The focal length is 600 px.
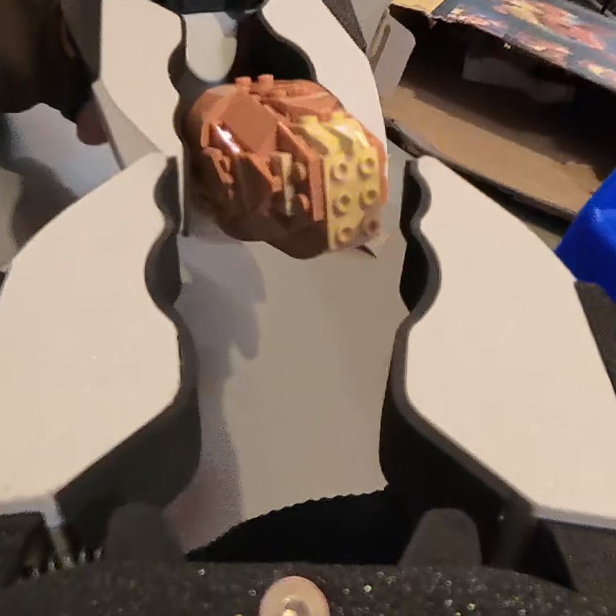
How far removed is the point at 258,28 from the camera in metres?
0.202

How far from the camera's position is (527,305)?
0.296 ft

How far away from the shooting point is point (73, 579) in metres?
0.056

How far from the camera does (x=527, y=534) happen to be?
0.069m

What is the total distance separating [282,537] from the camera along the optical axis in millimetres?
221

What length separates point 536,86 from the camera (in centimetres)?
57.4

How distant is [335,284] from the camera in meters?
0.328

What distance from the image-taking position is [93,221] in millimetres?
101

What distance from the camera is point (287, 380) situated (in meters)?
0.279
